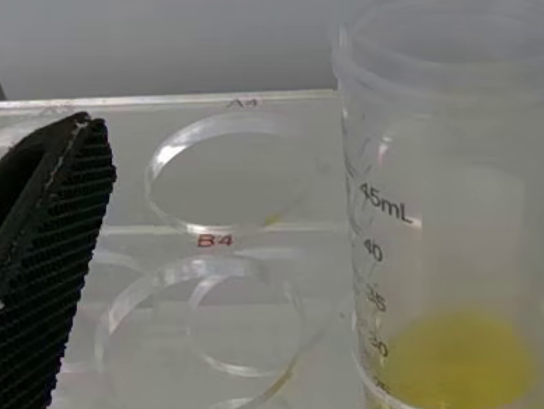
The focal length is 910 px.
Need depth of the surface at 30,203 from the camera. In cm, please. Round it. Spell it out. Eleven centimetres.
depth from camera for the surface at 404,245
In cm, please. Round it. Spell it out. Ten centimetres.
The surface at 27,271 is less than 18 centimetres from camera, true? Yes.
How much greater is the camera distance to the surface at 53,62 than to the surface at 326,332 (cm)? Round it. Spell it out. Eleven centimetres.
Estimate the distance between the camera and the surface at 295,345. In cm, please. Round it. Spell it out. Twenty centimetres.
I'd like the distance from the camera to the surface at 99,0. In cm, please. Round it. Spell it out. Twenty-nine centimetres.
Between the surface at 30,203 and the surface at 295,345, how far is it (cm)? Round it. Spell it out. Ten centimetres.
